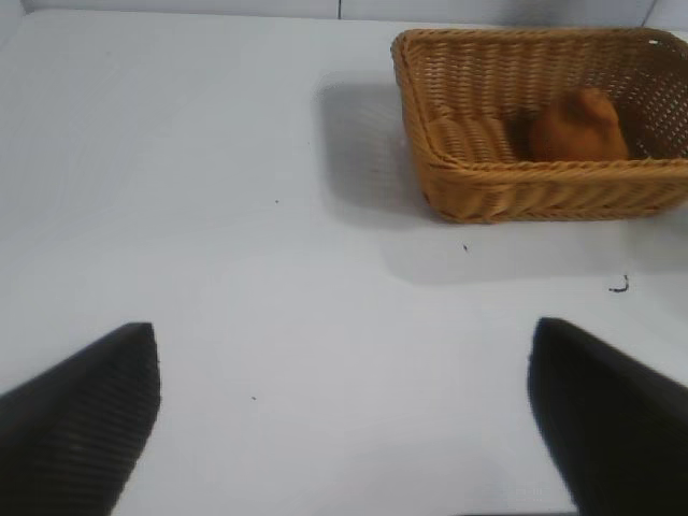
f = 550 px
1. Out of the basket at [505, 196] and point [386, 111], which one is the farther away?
point [386, 111]
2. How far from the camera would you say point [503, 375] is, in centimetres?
39.5 cm
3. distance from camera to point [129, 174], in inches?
19.4 in
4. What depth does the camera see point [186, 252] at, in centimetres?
44.4 cm
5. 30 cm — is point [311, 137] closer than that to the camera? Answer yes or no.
no
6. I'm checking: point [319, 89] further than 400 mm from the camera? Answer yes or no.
yes
